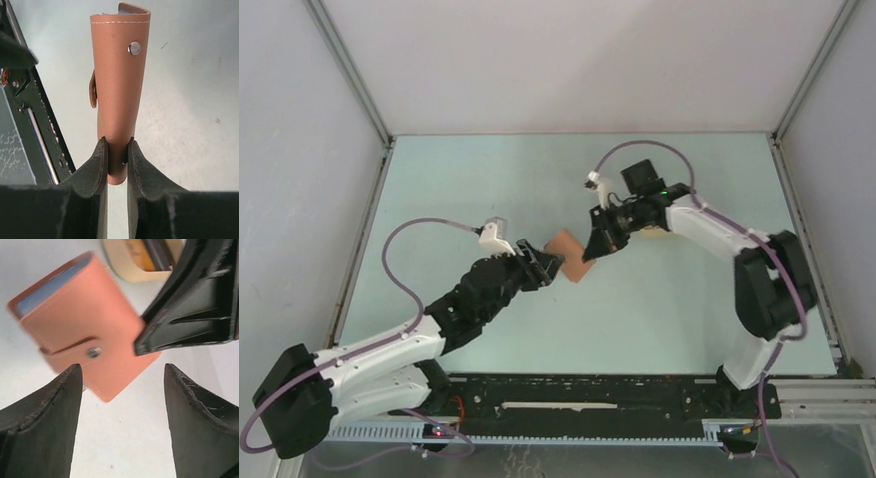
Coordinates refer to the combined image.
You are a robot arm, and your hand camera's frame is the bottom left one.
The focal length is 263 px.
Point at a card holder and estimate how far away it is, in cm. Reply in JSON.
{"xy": [79, 316], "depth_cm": 18.1}
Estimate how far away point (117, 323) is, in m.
0.20
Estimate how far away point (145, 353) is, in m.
0.22
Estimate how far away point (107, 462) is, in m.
0.32
